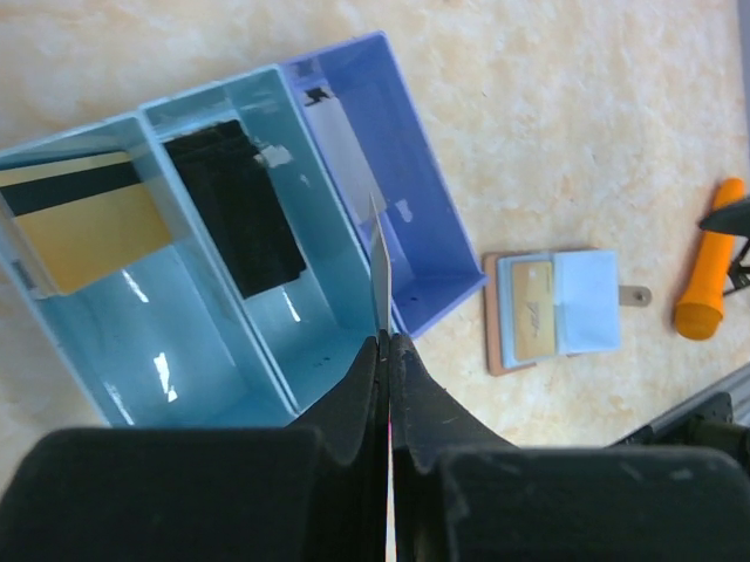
the gold credit card located at (534, 328) span:
0.086 m.
viewer distance to the gold credit card located at (534, 328):
0.451 m.
